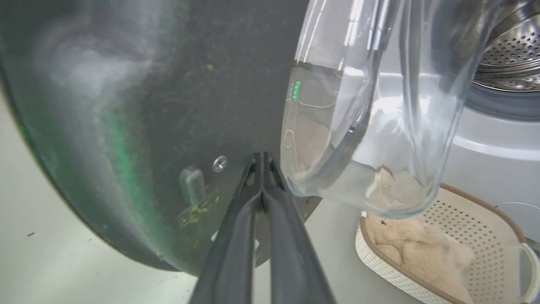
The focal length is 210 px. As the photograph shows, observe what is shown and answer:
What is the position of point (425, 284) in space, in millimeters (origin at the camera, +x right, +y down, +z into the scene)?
(270, 233, 334)

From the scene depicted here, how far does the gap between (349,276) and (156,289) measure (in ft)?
1.604

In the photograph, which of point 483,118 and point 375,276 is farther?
point 375,276

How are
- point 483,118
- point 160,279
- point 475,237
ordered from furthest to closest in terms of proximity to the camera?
1. point 160,279
2. point 475,237
3. point 483,118

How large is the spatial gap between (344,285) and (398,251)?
15.3 cm

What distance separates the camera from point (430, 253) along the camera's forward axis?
1.328 feet

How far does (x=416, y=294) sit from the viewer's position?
394mm

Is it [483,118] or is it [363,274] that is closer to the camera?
[483,118]

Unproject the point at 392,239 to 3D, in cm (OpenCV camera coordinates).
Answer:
(27.9, 20.4, 44.6)

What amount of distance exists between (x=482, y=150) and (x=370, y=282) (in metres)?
0.386

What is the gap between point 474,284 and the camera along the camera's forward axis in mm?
406

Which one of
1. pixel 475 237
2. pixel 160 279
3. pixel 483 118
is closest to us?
pixel 483 118

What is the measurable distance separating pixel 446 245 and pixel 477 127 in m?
0.252

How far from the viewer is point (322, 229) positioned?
577 millimetres

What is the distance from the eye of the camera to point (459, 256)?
1.359 ft

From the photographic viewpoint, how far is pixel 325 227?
579mm

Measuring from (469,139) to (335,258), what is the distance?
41.1 cm

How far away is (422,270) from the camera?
15.91 inches

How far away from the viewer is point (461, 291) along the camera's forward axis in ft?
1.190

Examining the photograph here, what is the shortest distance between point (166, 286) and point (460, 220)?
2.460 ft

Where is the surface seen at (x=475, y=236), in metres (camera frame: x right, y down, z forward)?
(0.483, 0.207, 0.448)

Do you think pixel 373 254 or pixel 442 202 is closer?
pixel 373 254

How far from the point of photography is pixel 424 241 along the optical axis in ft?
1.348
